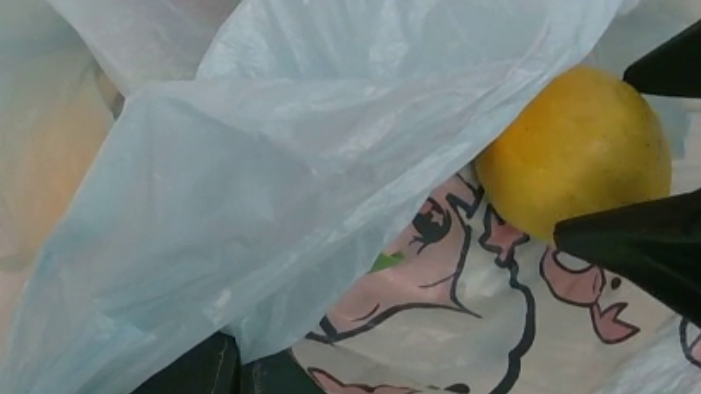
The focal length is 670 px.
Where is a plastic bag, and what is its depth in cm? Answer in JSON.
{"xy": [246, 186], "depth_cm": 11.5}
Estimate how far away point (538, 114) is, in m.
0.274
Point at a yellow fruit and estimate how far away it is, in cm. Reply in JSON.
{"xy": [586, 150], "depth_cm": 26.4}
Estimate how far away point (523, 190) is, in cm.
27.8
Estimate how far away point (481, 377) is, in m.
0.302
